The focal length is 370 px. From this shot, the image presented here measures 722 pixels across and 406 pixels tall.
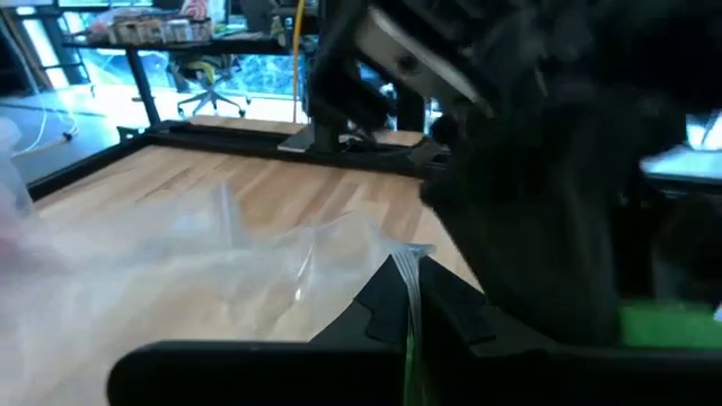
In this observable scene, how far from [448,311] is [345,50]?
86mm

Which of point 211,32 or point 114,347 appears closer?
point 114,347

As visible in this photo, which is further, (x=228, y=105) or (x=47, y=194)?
(x=228, y=105)

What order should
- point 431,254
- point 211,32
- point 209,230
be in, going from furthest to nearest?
point 211,32 > point 209,230 > point 431,254

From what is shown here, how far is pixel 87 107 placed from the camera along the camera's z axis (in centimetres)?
366.9

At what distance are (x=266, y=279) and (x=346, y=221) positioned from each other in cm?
12.7

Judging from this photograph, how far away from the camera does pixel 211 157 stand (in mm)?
643

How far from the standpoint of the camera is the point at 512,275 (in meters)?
0.113

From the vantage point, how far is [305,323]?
0.333 metres

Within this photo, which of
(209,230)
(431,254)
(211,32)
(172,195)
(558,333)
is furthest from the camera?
(211,32)

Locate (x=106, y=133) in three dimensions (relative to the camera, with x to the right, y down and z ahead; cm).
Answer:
(-220.8, -62.8, 309.5)

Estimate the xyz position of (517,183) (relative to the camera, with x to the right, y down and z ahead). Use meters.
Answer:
(0.046, -0.007, 0.110)

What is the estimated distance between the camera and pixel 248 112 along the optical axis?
11.192 feet

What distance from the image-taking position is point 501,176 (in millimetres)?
112

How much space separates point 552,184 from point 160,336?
13.46 inches

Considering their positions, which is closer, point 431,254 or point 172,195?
point 431,254

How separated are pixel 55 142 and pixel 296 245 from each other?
141.85 inches

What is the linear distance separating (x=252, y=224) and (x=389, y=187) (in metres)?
0.203

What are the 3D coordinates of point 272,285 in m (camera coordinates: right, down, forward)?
(-0.094, 0.081, 0.373)

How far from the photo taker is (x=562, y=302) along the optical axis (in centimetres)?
10.5

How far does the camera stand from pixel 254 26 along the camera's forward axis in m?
2.133

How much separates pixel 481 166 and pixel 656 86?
0.197 ft

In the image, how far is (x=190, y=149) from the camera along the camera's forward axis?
2.227ft
